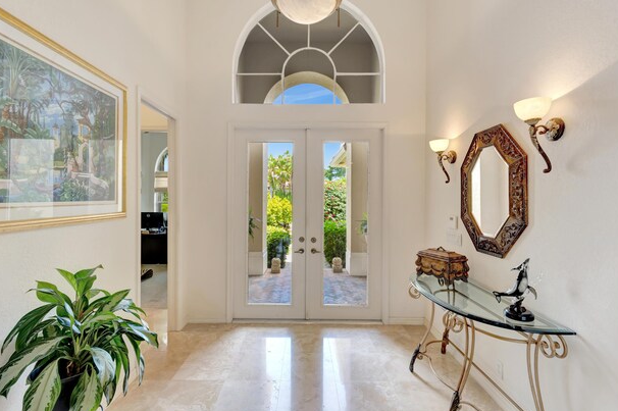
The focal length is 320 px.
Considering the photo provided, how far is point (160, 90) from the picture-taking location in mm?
2945

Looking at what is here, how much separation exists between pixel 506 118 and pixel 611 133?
2.54 ft

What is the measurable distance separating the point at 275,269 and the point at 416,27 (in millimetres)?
3177

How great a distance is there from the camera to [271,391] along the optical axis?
7.87ft

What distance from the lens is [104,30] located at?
6.93 feet

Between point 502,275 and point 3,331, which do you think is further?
point 502,275

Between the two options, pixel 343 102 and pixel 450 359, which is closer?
pixel 450 359

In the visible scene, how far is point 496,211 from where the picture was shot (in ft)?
7.69

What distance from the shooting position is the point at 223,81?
11.7 ft

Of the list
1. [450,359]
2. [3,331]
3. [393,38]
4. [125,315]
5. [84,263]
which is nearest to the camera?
[3,331]

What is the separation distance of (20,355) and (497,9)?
3406mm

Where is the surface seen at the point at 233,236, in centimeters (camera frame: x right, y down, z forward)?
(-86, 35, 362)

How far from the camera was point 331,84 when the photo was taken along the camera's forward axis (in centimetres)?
369

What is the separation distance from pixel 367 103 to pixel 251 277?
2395mm

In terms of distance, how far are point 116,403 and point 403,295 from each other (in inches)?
110

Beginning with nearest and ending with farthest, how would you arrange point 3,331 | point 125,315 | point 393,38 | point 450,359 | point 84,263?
point 3,331
point 84,263
point 125,315
point 450,359
point 393,38

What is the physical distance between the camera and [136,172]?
2.52 m

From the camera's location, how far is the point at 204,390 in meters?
2.39

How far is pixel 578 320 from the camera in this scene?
1.66 m

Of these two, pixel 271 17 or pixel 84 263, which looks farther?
pixel 271 17

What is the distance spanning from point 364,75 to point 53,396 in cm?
371

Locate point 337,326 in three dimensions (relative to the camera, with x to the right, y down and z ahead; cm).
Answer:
(30, 133, 353)

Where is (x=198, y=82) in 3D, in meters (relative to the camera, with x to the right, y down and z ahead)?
(-1.24, -1.39, 3.56)
